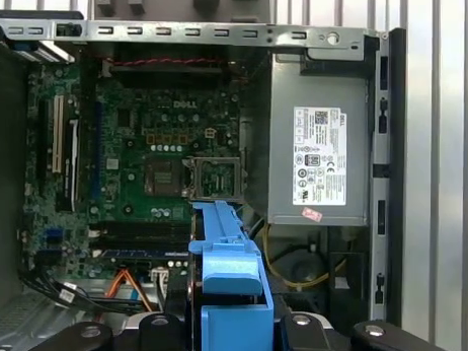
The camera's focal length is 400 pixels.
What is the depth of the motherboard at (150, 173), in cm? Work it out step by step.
Actual size ≈ 24.4 cm
Endpoints: (26, 168), (242, 178)
Size in the image = √((242 − 26)² + (178 − 168)²) = 216 px
Distance = focal length × actual size / size in the image = 400 × 24.4 / 216 = 45.2 cm
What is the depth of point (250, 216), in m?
0.46
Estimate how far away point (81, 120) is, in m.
0.39
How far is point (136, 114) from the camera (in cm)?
45.9
